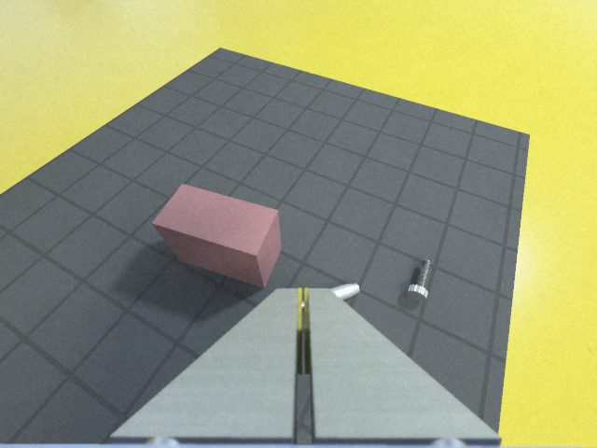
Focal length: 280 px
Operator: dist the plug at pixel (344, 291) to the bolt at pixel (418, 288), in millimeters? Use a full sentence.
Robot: As the crow flies, the plug at pixel (344, 291) to the bolt at pixel (418, 288) is 45mm.
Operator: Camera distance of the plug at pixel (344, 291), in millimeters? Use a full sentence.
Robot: The distance from the camera to the plug at pixel (344, 291) is 173mm.
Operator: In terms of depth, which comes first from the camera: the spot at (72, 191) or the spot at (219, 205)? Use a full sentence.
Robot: Comparing the spot at (72, 191) and the spot at (219, 205), the smaller distance from the camera belongs to the spot at (219, 205).
